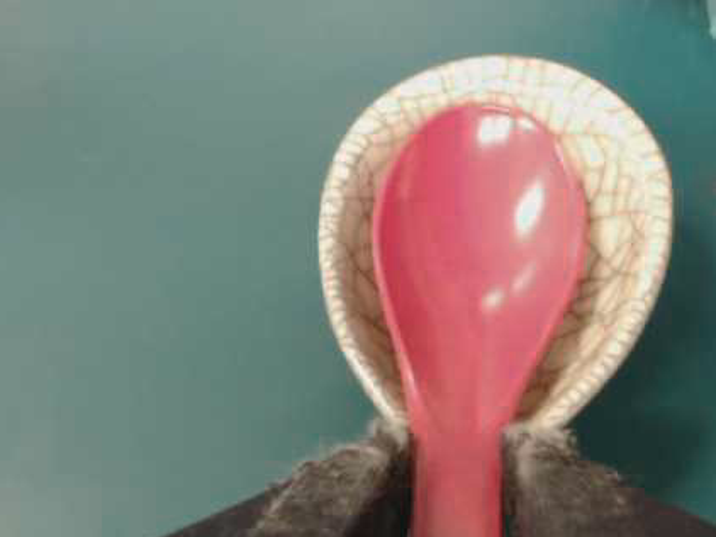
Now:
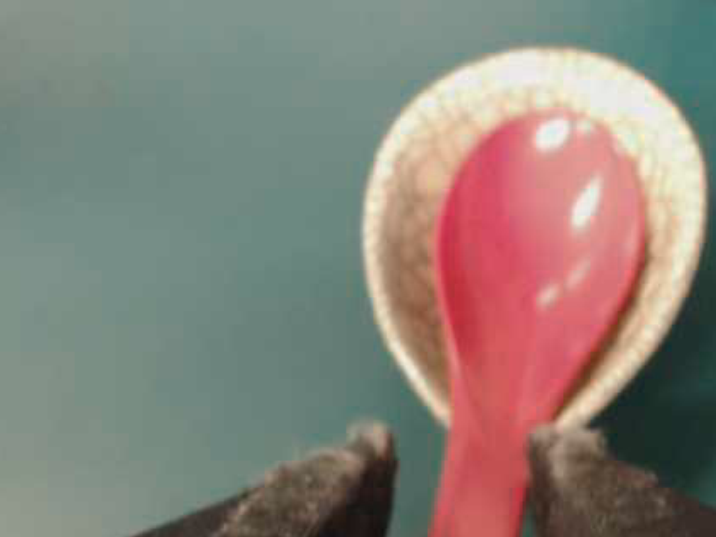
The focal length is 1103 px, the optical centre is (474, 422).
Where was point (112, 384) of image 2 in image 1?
[48, 388]
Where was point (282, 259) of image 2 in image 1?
[232, 263]
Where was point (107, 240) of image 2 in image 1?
[47, 238]
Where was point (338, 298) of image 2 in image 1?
[290, 304]
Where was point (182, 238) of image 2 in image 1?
[126, 238]
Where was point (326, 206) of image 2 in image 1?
[279, 210]
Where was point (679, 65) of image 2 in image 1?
[642, 82]
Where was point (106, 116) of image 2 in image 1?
[49, 110]
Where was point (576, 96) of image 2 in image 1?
[540, 105]
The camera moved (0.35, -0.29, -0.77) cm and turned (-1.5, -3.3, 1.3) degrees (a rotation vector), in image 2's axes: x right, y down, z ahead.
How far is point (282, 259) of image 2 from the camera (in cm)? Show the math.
Match in image 1: (232, 263)
Lens distortion: small
Without the rotation = (232, 263) rotated by (1.5, 3.3, -1.3) degrees = (293, 240)
Disparity in y = 240 - 259 = -19 px
Pixels from centre = 240 - 422 = -182 px
Depth = (focal length * move down - pixels from centre * move ahead) / disparity = (1103 * (-0.29) - (-182) * (-0.77)) / (-19) = (-319.87 - 140.14) / (-19) = -460.01 / (-19) = 24.2 cm
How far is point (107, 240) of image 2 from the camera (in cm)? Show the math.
Match in image 1: (47, 238)
Lens distortion: small
Without the rotation = (47, 238) rotated by (1.5, 3.3, -1.3) degrees = (112, 221)
Disparity in y = 221 - 240 = -19 px
Pixels from centre = 221 - 422 = -201 px
Depth = (focal length * move down - pixels from centre * move ahead) / disparity = (1103 * (-0.29) - (-201) * (-0.77)) / (-19) = (-319.87 - 154.77) / (-19) = -474.64 / (-19) = 25.0 cm
